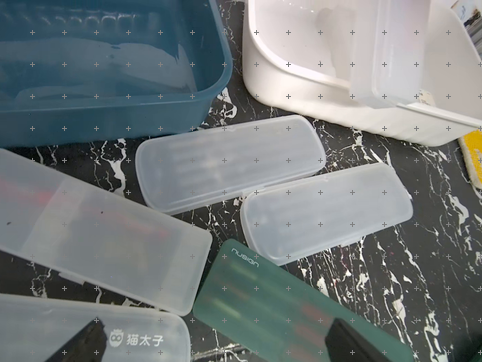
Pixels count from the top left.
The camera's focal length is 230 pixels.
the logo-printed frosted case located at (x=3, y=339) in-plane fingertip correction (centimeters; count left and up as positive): [15, -7]
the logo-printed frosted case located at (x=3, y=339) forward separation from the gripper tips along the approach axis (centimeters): 4
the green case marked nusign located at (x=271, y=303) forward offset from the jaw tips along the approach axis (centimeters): 8
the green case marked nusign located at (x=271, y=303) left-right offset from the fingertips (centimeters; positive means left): -4
